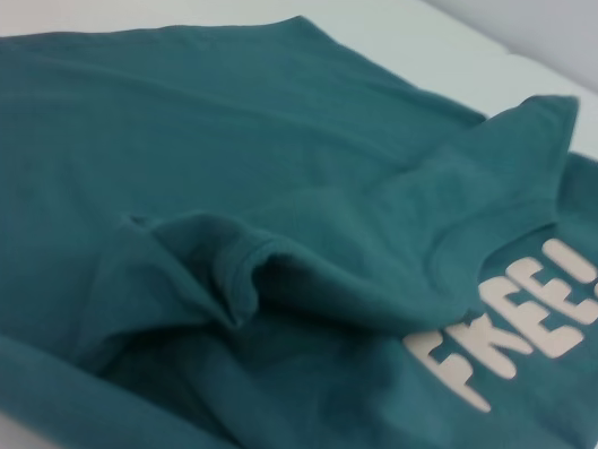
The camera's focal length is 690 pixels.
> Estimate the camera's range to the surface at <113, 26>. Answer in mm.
543 mm.
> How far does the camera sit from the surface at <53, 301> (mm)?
281 mm.
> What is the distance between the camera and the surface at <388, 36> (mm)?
783 mm.
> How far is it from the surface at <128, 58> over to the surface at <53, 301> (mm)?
268 mm.
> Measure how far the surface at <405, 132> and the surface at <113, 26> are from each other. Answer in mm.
245 mm.
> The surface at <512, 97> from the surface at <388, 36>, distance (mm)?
154 mm.
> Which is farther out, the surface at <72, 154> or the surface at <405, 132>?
The surface at <405, 132>.
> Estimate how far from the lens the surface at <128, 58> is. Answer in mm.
500 mm.
